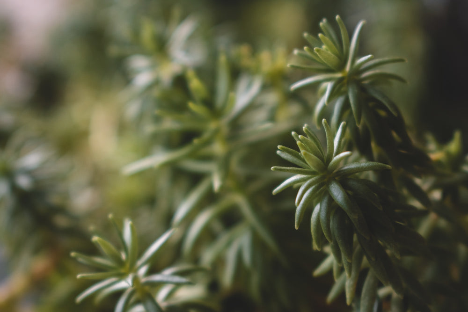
- What is the depth value of the pale green leaf at (x=315, y=80)? (Unit: cm)
- 15.5 cm
- What would you say the width of the dark green leaf at (x=348, y=206) is? (Unit: cm)
- 0.3 cm
- What's the depth of the dark green leaf at (x=348, y=206) in this frame? (Unit: cm)
- 13.3 cm
- How long is the dark green leaf at (x=348, y=206) please? (Unit: cm)
- 1.7 cm
- Please determine how far apart the pale green leaf at (x=315, y=80) and the dark green leaf at (x=348, y=206) are. (Unit: cm)
- 4.2 cm
